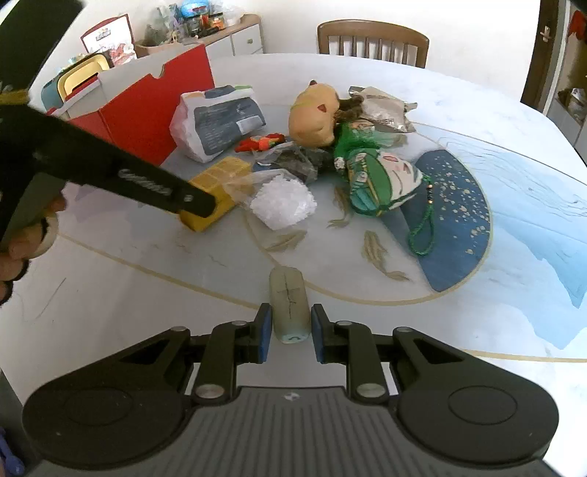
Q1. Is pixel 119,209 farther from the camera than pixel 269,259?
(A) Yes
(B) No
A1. A

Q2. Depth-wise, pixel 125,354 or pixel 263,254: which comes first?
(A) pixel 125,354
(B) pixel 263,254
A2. A

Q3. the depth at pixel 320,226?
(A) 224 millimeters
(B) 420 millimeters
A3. A

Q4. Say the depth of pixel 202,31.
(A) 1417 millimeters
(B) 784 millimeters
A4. B

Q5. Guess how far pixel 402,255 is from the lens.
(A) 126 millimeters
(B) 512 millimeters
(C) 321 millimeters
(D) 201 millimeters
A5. D

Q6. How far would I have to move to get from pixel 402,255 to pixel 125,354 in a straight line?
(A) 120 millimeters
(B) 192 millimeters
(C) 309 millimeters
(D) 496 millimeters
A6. B

